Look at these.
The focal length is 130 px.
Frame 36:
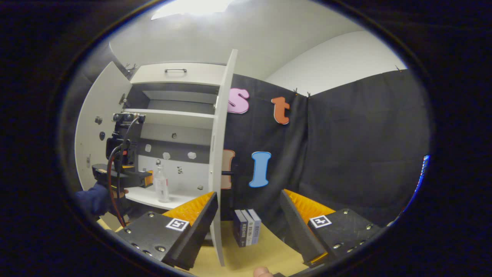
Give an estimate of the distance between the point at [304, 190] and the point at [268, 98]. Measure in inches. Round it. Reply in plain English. approx 37 in
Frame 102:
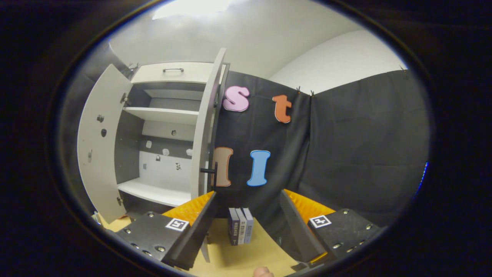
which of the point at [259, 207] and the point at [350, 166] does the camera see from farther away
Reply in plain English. It's the point at [259, 207].
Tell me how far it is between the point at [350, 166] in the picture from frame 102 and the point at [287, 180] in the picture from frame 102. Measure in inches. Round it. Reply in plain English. Somewhere around 20 in.
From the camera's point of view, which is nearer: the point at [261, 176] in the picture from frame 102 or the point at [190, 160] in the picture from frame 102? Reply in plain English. The point at [190, 160] in the picture from frame 102.
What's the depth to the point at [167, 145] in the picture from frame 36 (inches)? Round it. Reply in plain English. 28 in or so.
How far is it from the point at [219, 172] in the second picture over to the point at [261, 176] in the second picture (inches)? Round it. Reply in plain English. Best guess: 13 in.
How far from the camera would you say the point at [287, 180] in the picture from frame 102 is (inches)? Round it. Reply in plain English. Maybe 36 in.
